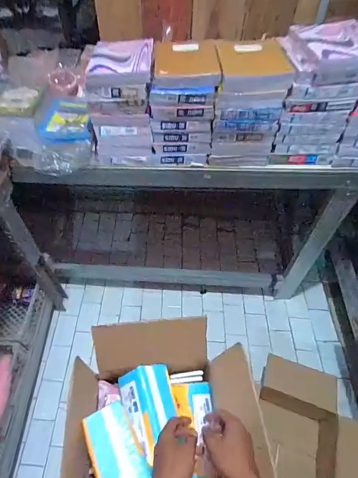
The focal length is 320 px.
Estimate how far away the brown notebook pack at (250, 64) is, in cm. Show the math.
Edge pixels: (220, 68), (294, 68)
Actual size ≈ 18.7 cm
Size in pixels = 294 - 220 = 74 px
Distance from the camera = focal length * actual size / size in pixels = 320 * 18.7 / 74 = 80.9 cm
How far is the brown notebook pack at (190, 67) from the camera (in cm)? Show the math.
Edge pixels: (152, 68), (220, 68)
Actual size ≈ 17.9 cm
Size in pixels = 220 - 152 = 68 px
Distance from the camera = focal length * actual size / size in pixels = 320 * 17.9 / 68 = 84.2 cm
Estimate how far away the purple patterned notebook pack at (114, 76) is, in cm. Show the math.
Edge pixels: (85, 72), (150, 72)
Actual size ≈ 17.8 cm
Size in pixels = 150 - 85 = 65 px
Distance from the camera = focal length * actual size / size in pixels = 320 * 17.8 / 65 = 87.6 cm
